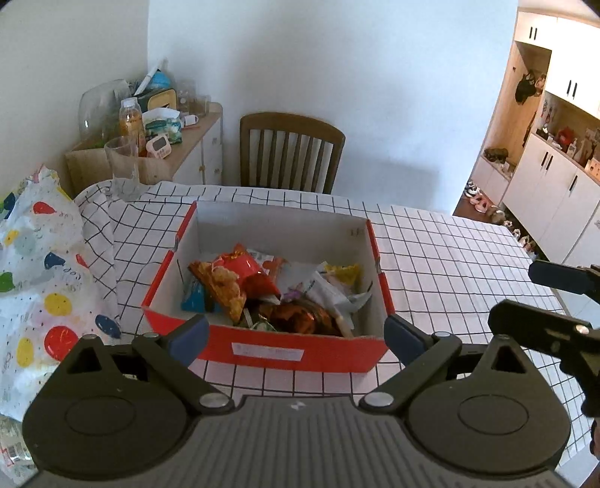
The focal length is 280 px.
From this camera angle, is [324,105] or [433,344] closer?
[433,344]

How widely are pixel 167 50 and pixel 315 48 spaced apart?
59.5cm

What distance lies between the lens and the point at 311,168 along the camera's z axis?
1.157m

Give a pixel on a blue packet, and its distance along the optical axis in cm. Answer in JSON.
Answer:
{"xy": [193, 297], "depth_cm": 36.3}

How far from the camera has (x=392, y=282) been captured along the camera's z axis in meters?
0.465

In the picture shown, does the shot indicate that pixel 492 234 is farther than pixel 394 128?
No

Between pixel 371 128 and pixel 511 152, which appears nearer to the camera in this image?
pixel 371 128

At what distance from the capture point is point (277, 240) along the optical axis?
0.445 meters

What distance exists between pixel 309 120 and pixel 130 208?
78.7 cm

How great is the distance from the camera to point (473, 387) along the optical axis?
53mm

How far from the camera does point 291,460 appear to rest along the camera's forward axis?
0.041 m

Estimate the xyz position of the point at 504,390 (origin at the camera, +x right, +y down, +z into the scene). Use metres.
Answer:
(0.051, 0.035, 0.049)

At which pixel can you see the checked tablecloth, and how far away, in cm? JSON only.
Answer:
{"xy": [450, 255], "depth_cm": 54.3}

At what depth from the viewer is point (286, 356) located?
11.70 inches

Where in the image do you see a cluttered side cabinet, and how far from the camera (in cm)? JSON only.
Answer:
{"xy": [195, 150], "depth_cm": 77.9}

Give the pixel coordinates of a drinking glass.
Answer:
[122, 165]

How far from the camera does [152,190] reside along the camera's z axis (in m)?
0.577

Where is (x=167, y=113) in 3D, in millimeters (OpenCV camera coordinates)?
(-382, -404, 697)

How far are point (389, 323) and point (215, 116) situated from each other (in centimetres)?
108.5

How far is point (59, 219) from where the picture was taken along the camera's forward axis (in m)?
0.361

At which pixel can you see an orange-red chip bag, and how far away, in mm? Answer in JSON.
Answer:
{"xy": [233, 278], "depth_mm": 326}

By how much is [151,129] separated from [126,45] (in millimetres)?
436

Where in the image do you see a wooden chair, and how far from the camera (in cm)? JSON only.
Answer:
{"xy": [291, 150], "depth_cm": 114.3}
